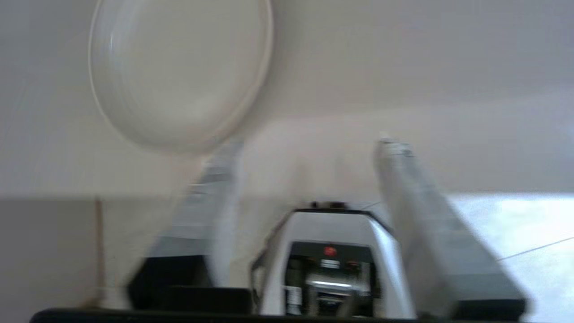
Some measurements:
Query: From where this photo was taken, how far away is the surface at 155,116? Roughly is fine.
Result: 29 centimetres.
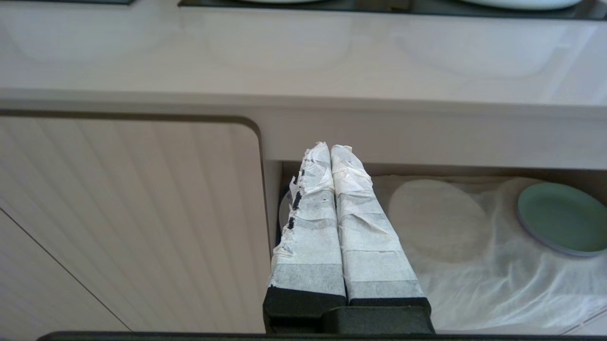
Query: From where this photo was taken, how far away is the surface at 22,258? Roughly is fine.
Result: 57 centimetres.
